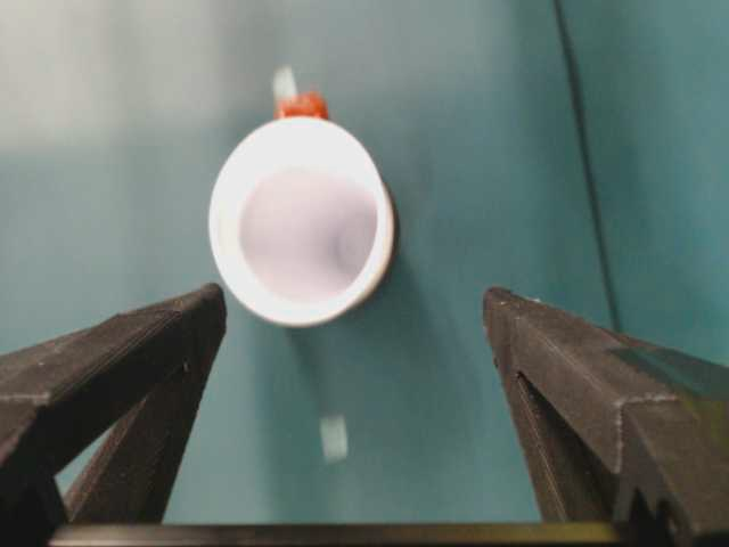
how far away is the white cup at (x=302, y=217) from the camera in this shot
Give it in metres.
approx. 0.344 m

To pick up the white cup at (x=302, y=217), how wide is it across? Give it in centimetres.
approx. 7.7 cm

